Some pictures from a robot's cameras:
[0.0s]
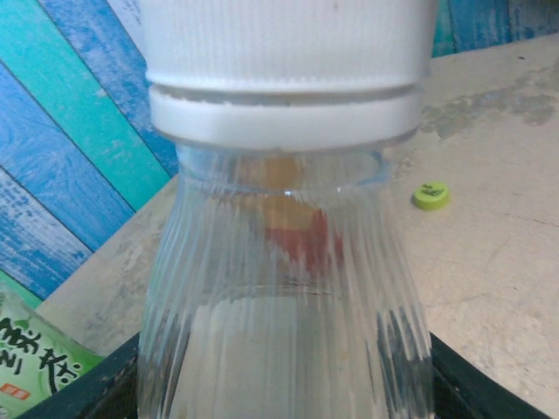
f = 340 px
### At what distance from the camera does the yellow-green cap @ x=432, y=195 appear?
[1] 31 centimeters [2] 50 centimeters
1

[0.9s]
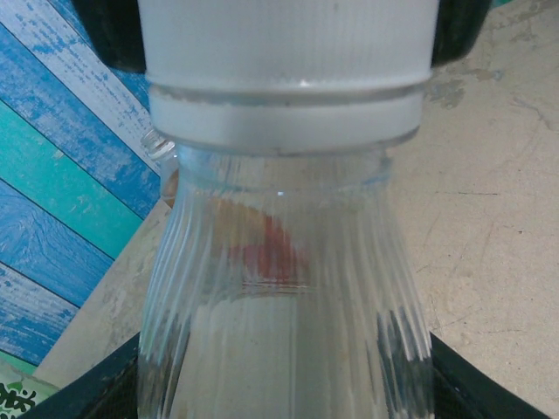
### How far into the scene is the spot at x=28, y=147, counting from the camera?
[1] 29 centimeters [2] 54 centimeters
2

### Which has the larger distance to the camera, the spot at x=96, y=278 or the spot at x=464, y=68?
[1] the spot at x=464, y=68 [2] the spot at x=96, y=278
2

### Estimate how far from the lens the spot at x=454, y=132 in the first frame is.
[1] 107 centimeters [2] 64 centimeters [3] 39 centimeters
3

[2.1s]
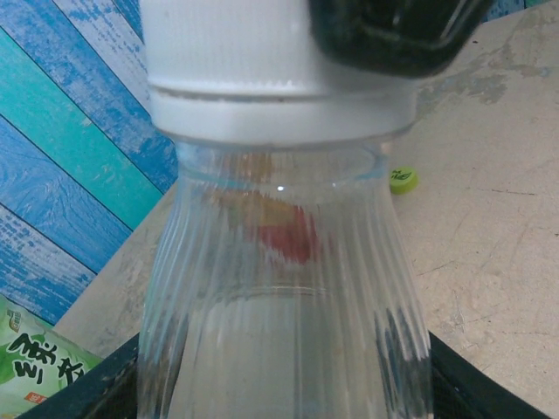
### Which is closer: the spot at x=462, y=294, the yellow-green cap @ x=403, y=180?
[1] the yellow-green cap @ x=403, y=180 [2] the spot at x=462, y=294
2

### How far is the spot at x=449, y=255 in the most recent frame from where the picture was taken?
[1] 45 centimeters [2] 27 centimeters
2

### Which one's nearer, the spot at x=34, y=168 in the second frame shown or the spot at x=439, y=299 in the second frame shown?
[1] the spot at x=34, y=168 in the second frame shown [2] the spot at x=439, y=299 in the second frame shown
2

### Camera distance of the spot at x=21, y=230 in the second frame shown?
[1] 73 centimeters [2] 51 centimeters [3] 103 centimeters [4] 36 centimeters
2

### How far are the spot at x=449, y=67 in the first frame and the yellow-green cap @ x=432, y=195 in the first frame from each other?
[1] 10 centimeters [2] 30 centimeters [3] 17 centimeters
2

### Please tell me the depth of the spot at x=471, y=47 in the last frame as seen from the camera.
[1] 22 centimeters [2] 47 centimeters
2

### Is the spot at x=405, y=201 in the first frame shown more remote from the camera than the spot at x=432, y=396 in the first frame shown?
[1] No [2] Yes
2

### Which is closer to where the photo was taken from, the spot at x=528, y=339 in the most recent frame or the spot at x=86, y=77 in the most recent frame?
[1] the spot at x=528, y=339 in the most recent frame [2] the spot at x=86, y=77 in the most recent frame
1

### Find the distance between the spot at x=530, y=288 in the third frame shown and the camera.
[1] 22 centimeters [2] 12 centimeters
1

